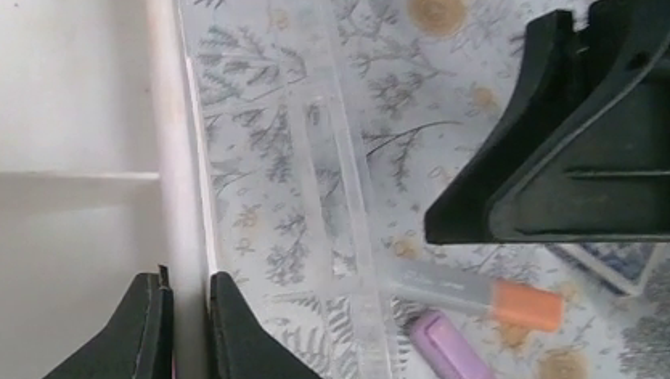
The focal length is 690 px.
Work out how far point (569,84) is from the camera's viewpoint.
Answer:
Looks like 29.7 centimetres.
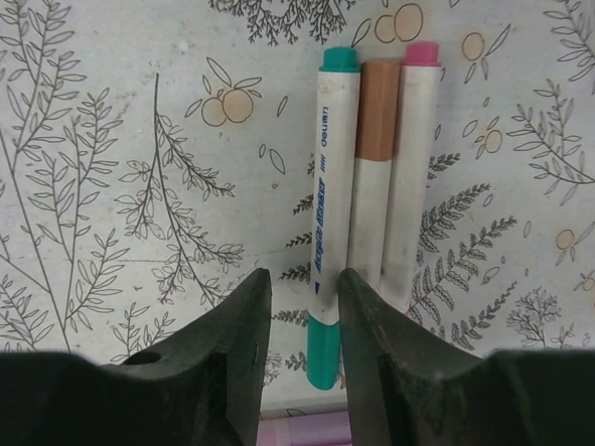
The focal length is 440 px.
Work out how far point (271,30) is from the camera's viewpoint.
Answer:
Looks like 13.1 centimetres.
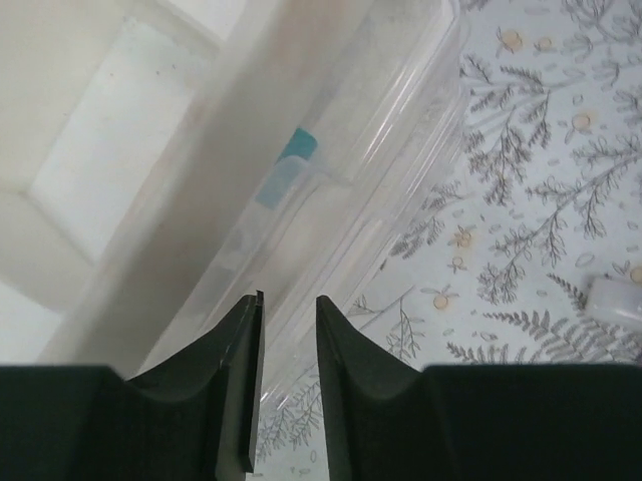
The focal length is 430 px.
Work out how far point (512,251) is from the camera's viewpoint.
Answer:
Looks like 26.8 centimetres.
